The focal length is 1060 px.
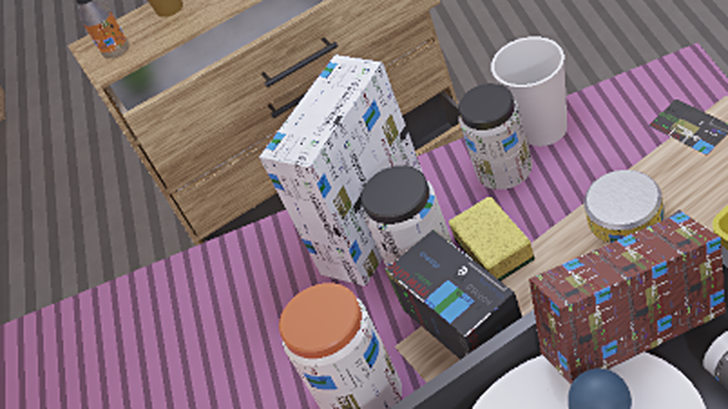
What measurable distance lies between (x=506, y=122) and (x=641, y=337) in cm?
30.6

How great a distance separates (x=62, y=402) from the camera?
1.22m

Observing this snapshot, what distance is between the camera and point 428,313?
3.535 feet

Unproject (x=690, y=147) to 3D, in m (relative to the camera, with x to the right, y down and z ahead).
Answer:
(0.375, -0.064, 1.186)

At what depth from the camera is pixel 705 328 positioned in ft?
3.37

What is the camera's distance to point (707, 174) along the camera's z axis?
1.15m

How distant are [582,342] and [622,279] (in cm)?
6.7

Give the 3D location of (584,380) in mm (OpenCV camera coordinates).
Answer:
(191, 154, 919)

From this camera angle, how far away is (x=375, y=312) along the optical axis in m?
1.17

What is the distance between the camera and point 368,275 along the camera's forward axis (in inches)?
47.07

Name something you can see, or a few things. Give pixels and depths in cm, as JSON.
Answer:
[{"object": "cup", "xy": [535, 98], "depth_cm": 118.6}, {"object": "jar", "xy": [339, 355], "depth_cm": 97.9}, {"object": "can", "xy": [622, 205], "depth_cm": 111.6}, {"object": "box", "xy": [339, 163], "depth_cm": 110.0}]

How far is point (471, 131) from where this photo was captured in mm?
1167

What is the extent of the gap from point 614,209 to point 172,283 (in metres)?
0.52

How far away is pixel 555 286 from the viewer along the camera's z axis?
941 mm
